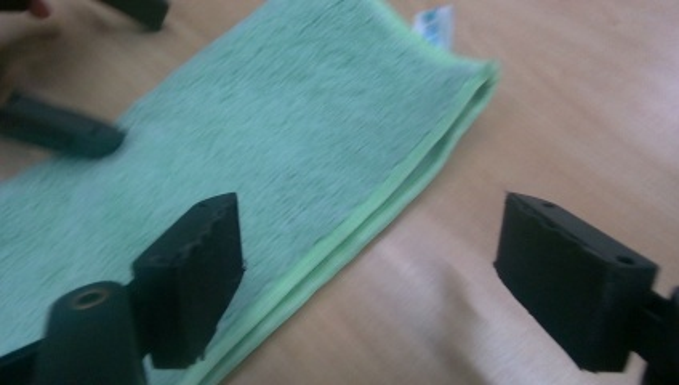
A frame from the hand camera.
How far off is the towel at (x=265, y=151) from whoever took this picture (centimeters)? Return JSON.
=> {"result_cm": 15.2}
Between the towel at (x=265, y=151) and point (x=502, y=16), what's the distance (centimeters)? Return JSON.
=> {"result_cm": 15.0}
How far is point (x=197, y=63) from me, looking through this camera (centimeters)? Return JSON.
=> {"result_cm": 17.0}
